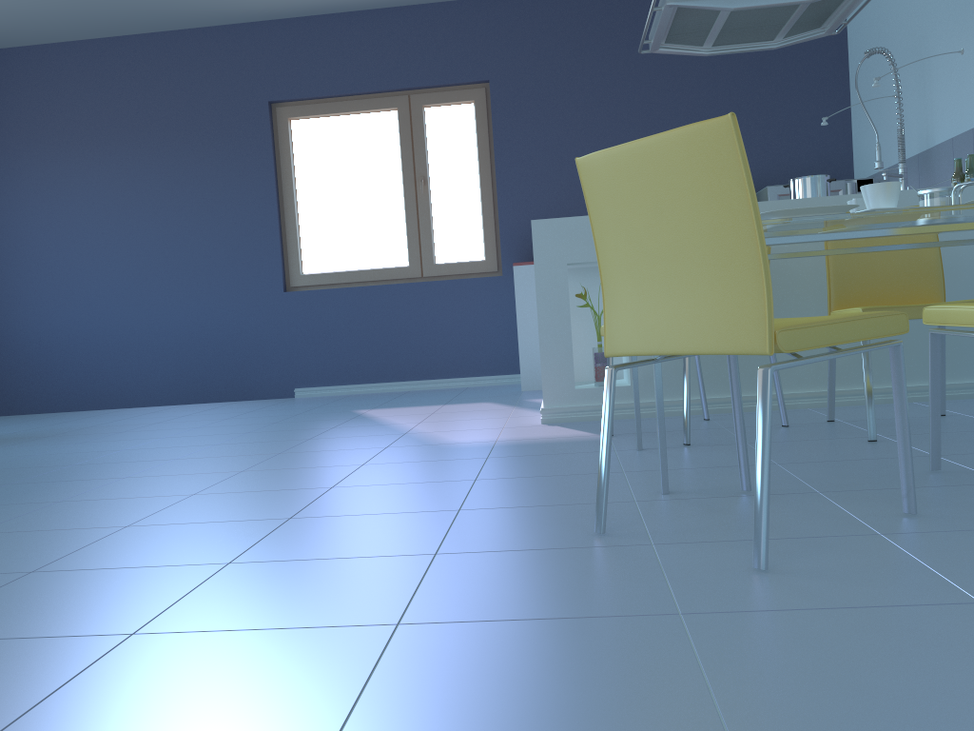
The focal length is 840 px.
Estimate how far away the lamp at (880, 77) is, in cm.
383.2
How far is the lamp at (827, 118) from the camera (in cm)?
459.5
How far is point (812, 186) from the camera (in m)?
3.359
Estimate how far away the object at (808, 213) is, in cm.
193.0
